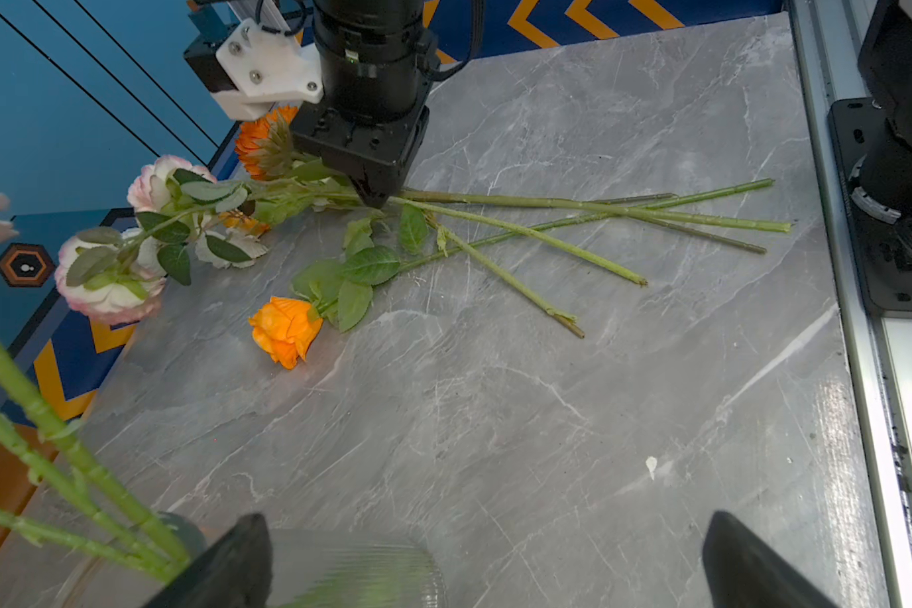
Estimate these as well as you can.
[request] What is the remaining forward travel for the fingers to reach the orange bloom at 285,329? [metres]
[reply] 0.293 metres.
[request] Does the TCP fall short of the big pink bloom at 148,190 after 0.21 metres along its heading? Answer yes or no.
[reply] Yes.
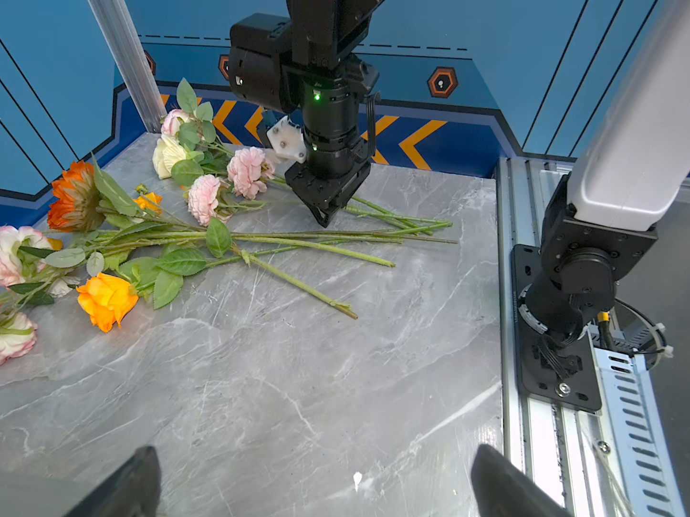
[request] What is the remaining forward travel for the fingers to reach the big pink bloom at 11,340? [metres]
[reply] 0.244 metres.
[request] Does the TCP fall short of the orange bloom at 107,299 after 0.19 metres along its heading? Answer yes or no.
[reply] Yes.
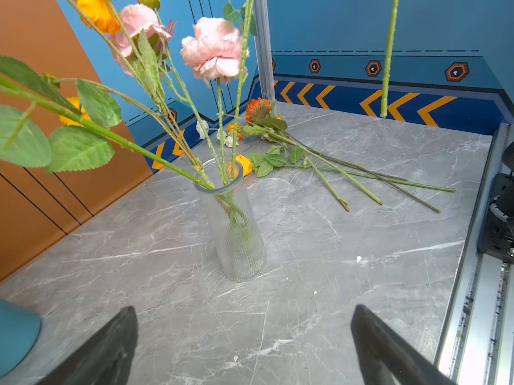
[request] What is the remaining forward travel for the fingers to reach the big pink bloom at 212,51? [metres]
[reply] 0.219 metres.
